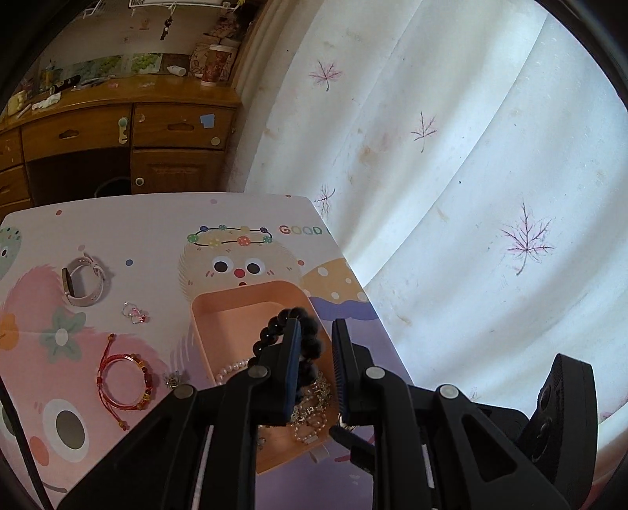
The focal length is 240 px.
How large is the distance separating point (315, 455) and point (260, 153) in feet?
1.716

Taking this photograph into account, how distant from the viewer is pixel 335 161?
1.370 feet

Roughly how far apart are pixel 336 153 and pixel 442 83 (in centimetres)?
24.0

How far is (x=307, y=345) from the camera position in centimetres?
11.8

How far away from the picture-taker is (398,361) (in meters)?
0.322

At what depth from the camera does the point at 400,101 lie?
10.00 inches

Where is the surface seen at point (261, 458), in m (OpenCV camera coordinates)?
(-0.049, 0.187, 0.175)

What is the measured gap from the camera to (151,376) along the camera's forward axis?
0.606 ft

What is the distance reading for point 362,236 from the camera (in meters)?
0.383

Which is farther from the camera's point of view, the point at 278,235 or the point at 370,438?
the point at 278,235

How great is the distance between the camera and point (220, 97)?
58.9 centimetres

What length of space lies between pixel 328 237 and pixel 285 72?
1.114 ft

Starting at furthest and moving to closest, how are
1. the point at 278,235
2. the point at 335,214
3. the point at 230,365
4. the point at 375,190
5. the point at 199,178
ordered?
the point at 199,178, the point at 335,214, the point at 278,235, the point at 375,190, the point at 230,365

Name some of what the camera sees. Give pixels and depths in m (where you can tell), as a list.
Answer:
- red cord bracelet (123, 378)
- cartoon-printed tabletop (149, 243): 0.277 m
- orange tray (235, 309): 0.274 m
- small charm (172, 378): 0.195 m
- ring (134, 314)
- pale watch (84, 281)

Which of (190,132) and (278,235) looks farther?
(190,132)

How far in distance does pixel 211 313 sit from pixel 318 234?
0.245 m

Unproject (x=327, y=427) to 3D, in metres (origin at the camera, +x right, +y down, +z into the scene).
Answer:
(0.016, 0.174, 0.218)

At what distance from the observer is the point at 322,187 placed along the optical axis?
456mm
